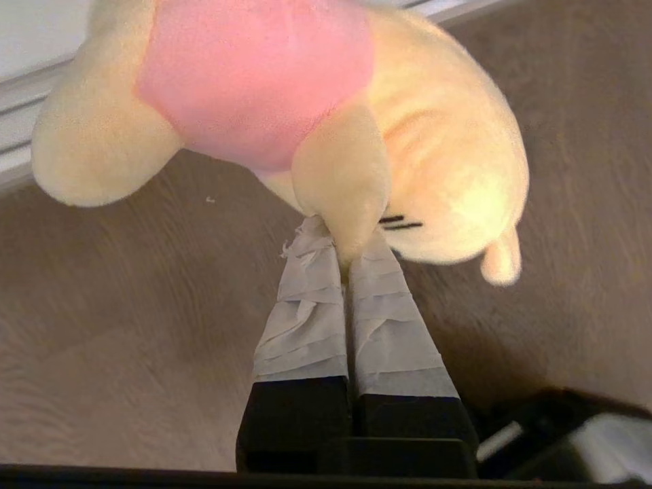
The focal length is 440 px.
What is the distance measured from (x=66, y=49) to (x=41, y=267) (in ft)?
0.89

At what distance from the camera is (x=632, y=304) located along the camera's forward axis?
83.4cm

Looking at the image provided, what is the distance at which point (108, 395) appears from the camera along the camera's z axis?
0.58 meters

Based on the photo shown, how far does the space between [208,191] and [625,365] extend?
80.5 centimetres

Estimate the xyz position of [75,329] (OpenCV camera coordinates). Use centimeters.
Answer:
(-33.3, 11.2, 55.8)

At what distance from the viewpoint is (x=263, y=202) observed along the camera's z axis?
626 mm

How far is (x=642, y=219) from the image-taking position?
2.748ft

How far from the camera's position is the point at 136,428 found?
59.1cm

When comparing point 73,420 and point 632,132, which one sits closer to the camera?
point 73,420

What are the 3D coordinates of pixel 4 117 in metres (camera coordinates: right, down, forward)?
(-0.360, -0.143, 0.466)

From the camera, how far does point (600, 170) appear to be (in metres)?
0.81

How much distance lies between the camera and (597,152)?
0.80 m

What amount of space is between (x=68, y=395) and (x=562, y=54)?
0.93 metres

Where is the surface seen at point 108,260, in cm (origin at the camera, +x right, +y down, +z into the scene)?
(-29.1, 2.1, 56.7)

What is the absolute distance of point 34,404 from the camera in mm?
548

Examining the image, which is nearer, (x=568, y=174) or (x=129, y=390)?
(x=129, y=390)

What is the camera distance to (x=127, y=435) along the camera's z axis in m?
0.59

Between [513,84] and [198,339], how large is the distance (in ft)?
2.09

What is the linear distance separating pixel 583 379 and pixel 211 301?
26.35 inches

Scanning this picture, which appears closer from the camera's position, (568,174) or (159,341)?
(159,341)

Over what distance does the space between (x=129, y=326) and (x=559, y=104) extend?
0.77 m
